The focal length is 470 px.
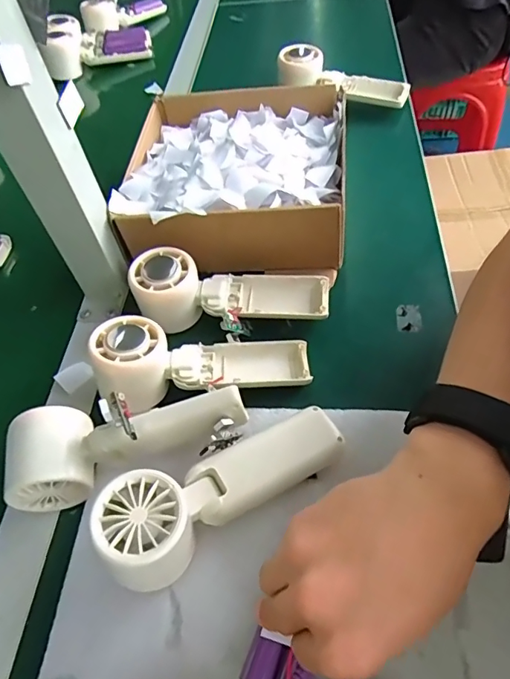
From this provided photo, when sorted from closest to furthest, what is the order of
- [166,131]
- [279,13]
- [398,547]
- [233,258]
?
[398,547], [233,258], [166,131], [279,13]

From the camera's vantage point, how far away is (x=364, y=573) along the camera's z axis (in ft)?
0.628

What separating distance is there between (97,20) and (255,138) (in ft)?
1.706

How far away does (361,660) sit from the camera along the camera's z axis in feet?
0.592

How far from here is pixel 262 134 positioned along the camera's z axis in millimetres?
463

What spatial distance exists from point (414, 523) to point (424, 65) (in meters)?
1.261

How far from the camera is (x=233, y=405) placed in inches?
12.36

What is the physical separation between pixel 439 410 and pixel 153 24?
37.30 inches

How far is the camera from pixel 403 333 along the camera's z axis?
39.5cm

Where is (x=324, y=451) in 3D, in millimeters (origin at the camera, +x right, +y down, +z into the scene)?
(46, 74, 315)

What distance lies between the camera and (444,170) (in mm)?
1146

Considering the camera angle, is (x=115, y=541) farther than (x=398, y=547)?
Yes

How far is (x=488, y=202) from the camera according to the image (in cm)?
108.5

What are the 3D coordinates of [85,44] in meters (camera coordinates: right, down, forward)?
(-0.271, -0.474, 0.759)

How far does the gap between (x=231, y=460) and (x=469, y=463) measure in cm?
14.4

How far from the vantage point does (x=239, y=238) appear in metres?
0.420

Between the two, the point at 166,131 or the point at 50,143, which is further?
the point at 166,131

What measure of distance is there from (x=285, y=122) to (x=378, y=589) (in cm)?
46.4

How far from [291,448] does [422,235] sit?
10.57 inches

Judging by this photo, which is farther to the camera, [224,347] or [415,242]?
[415,242]

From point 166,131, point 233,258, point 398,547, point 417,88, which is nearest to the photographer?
point 398,547

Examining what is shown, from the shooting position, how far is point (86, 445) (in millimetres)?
320

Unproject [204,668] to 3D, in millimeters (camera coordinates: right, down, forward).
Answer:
(-28, 183, 263)
